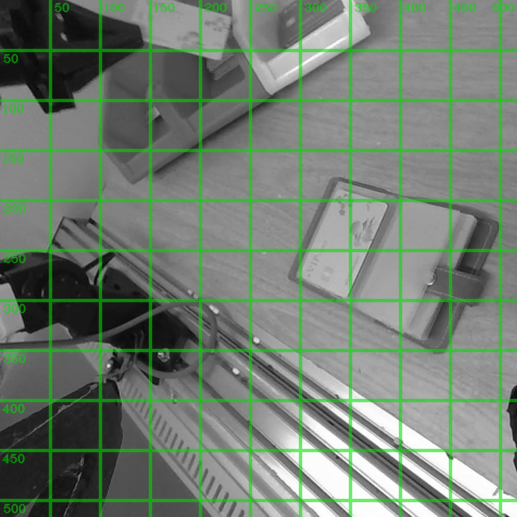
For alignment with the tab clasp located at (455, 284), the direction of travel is right.
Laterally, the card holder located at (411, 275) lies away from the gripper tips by 70 millimeters to the right.
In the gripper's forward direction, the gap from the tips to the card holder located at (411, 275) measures 199 millimeters.
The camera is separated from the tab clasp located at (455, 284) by 288 millimeters.
